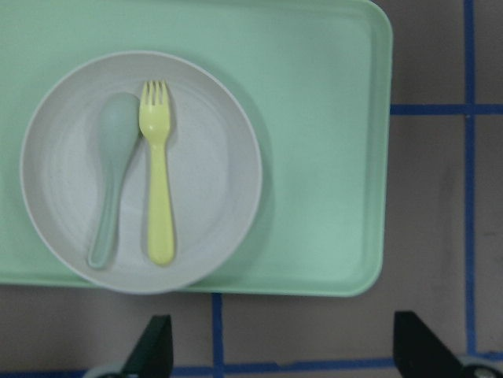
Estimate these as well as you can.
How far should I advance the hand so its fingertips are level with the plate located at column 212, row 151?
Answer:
Roughly 17.8 cm.
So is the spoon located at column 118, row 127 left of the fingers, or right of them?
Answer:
Left.
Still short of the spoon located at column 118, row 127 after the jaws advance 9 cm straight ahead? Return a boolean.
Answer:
True
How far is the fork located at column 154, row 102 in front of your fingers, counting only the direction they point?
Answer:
Roughly 17.7 cm.
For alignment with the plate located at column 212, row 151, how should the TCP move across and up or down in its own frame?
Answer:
Left 5.0 cm and up 7.5 cm.
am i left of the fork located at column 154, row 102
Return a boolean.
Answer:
False
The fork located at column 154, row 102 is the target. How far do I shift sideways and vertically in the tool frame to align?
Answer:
Left 10.1 cm and up 11.8 cm.
